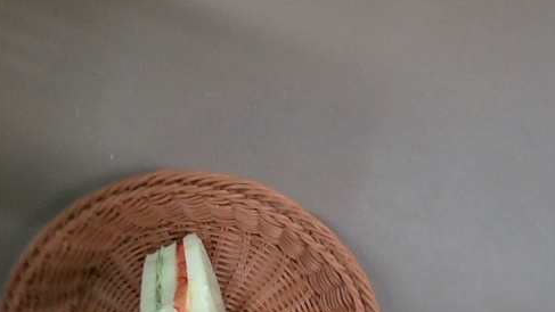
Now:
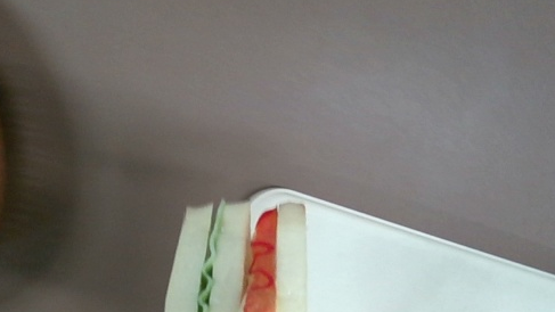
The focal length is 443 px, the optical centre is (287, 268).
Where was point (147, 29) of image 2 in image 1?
[485, 273]
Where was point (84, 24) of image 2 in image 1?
[432, 270]
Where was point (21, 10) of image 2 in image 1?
[380, 259]
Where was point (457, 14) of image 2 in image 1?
out of view
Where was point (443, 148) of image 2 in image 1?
out of view
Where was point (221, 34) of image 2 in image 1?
[548, 279]
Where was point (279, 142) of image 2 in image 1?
out of view
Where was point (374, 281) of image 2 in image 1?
out of view
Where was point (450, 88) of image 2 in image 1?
out of view
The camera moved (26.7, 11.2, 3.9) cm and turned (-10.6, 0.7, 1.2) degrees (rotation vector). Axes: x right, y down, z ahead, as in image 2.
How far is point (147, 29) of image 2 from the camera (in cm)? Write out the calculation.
Match in image 1: (485, 273)
Lens distortion: small
Corrected for the turn = (485, 273) rotated by (10.6, -0.7, -1.2) degrees = (481, 186)
Disparity in x = 481 - 147 = 334 px
Pixels from centre = 481 - 287 = 194 px
Depth = (focal length · move right - pixels from centre · move ahead) / disparity = (443 · 26.7 - 194 · 3.9) / 334 = (11828.1 - 756.6) / 334 = 11071.5 / 334 = 33.1 cm
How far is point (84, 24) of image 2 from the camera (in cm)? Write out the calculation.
Match in image 1: (432, 270)
Lens distortion: small
Corrected for the turn = (432, 270) rotated by (10.6, -0.7, -1.2) degrees = (428, 184)
Disparity in x = 428 - 84 = 344 px
Pixels from centre = 428 - 287 = 141 px
Depth = (focal length · move right - pixels from centre · move ahead) / disparity = (443 · 26.7 - 141 · 3.9) / 344 = (11828.1 - 549.9) / 344 = 11278.2 / 344 = 32.8 cm
